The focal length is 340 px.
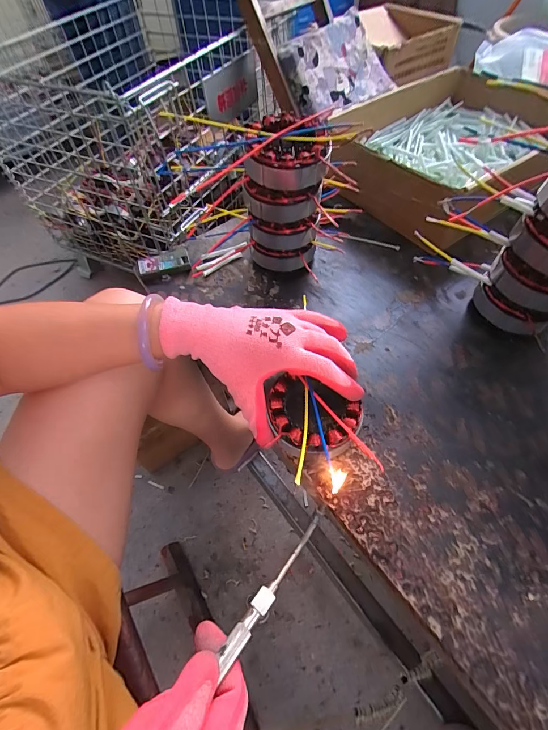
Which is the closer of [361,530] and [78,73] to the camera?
[361,530]

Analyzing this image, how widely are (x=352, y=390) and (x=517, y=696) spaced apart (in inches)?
9.03

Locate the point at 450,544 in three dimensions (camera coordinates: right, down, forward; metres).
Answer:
(0.142, 0.146, 0.275)

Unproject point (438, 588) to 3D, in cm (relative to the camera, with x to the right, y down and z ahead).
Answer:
(12.5, 17.1, 26.0)

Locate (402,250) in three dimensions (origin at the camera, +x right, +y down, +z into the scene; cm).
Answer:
(17.6, -15.7, 46.7)

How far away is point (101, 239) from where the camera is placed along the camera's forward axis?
1.109 meters

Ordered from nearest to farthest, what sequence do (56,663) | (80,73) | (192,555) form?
(56,663)
(192,555)
(80,73)

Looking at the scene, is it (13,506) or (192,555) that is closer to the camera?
(13,506)

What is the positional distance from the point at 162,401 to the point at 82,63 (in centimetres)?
137.2

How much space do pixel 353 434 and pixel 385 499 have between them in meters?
0.064

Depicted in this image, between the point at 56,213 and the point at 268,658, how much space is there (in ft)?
4.467

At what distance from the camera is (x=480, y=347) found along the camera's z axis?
379 mm

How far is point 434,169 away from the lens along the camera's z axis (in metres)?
0.492

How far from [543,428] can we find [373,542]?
20.3 centimetres

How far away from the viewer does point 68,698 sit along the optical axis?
0.246 m

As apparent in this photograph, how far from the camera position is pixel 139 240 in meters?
1.030

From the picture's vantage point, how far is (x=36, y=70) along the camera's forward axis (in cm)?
142.5

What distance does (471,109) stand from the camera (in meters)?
0.581

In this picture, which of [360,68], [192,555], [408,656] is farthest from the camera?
[360,68]

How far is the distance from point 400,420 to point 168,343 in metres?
0.232

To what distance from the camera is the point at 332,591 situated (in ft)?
2.356

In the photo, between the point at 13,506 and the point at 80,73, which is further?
the point at 80,73

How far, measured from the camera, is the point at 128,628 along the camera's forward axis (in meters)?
0.379
